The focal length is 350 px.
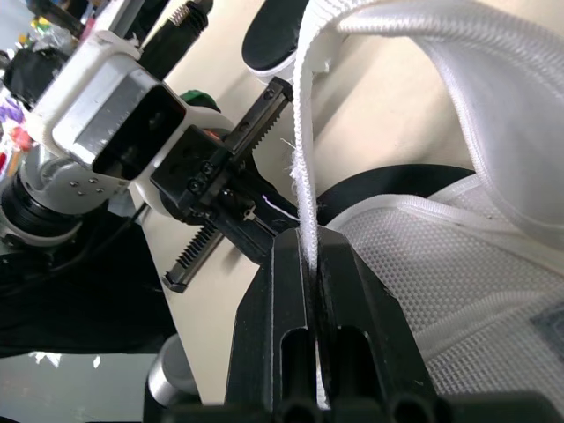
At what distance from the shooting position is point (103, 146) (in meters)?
0.116

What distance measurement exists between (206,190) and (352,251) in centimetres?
9.3

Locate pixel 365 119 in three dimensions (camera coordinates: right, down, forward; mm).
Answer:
(46, -54, 197)

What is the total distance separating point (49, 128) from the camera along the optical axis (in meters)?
0.112

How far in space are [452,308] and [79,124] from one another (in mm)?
132

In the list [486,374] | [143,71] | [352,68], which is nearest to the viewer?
[486,374]

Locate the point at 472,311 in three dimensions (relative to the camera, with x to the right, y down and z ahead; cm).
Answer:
(5.4, 2.8, 9.8)

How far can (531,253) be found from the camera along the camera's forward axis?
0.100 m

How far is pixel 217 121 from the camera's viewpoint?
0.179 metres

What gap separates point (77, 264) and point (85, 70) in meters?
0.262

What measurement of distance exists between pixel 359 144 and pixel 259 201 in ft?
0.241

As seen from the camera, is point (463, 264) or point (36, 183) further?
point (36, 183)

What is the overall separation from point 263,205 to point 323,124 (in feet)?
0.290

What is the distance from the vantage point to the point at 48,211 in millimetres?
235

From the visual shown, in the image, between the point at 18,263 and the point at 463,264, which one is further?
the point at 18,263

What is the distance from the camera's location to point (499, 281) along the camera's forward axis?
0.100 m

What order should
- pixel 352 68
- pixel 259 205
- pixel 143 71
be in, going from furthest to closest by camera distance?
1. pixel 352 68
2. pixel 259 205
3. pixel 143 71

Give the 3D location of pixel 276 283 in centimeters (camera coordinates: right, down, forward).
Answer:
(-0.2, 1.4, 7.0)

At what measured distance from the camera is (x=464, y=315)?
0.324ft

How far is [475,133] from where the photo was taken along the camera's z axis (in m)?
0.112

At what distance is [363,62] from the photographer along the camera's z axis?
21.3 centimetres

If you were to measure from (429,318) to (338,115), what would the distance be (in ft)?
0.471

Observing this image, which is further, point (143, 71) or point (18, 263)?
point (18, 263)
